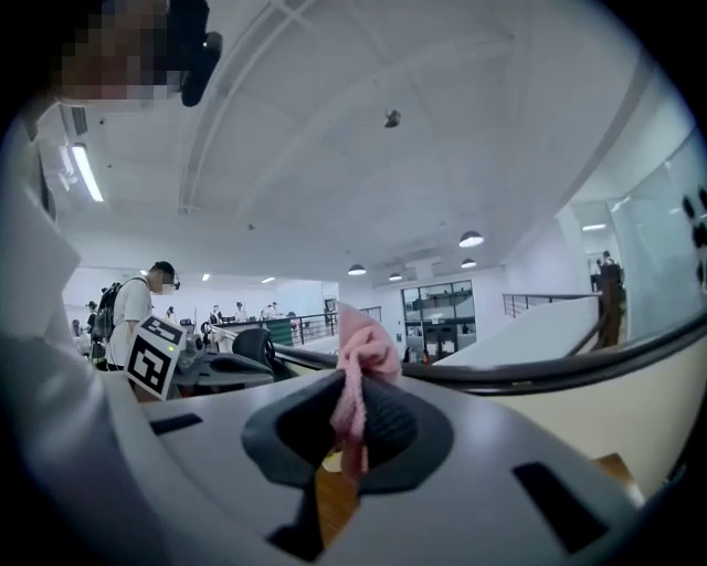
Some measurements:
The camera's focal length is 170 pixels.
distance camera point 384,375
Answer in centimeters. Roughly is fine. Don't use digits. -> Ten centimetres.
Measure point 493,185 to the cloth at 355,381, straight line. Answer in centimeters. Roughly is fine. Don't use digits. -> Four hundred thirty-three centimetres.
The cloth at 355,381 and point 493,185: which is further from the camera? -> Point 493,185.
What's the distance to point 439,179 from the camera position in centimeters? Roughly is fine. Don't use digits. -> Two hundred sixty-six centimetres.
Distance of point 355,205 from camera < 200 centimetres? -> No.
